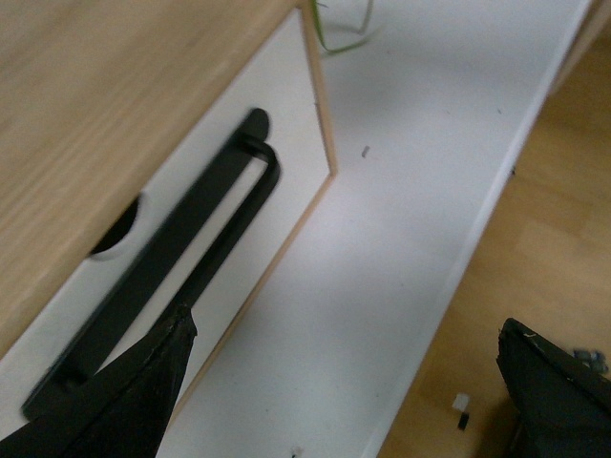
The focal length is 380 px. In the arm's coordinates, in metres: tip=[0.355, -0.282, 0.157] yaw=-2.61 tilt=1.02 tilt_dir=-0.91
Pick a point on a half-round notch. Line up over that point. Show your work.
Half-round notch: at (119, 230)
Where the gripper would land: (371, 395)
Offset right in the picture ≈ -0.114 m
Offset up in the picture ≈ 0.061 m
Picture right, in the arm's axes = (cos(yaw), sin(yaw)) = (cos(-2.61), sin(-2.61)) = (-0.862, -0.507)
Picture up, in the arm's axes = (-sin(yaw), cos(yaw)) = (0.507, -0.862)
Move = offset right · picture right + offset up · picture up = -0.114 · (-0.862, -0.507) + 0.061 · (0.507, -0.862) = (0.129, 0.005) m
Goal = tip + move = (0.355, -0.282) + (0.129, 0.005) = (0.484, -0.277) m
Distance to move = √(0.129² + 0.005²) = 0.129 m
Lined up before the move (within 0.02 m)? 0.129 ≥ 0.02, so no
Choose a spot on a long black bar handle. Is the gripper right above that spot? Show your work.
Long black bar handle: at (221, 240)
Where the gripper would land: (371, 395)
Offset right in the picture ≈ -0.073 m
Offset up in the picture ≈ 0.067 m
Picture right, in the arm's axes = (cos(yaw), sin(yaw)) = (cos(-2.61), sin(-2.61)) = (-0.862, -0.507)
Picture up, in the arm's axes = (-sin(yaw), cos(yaw)) = (0.507, -0.862)
Move = offset right · picture right + offset up · picture up = -0.073 · (-0.862, -0.507) + 0.067 · (0.507, -0.862) = (0.097, -0.021) m
Goal = tip + move = (0.355, -0.282) + (0.097, -0.021) = (0.452, -0.303) m
Distance to move = √(0.097² + (-0.021)²) = 0.099 m
Lined up (within 0.02 m)? 0.099 ≥ 0.02, so no
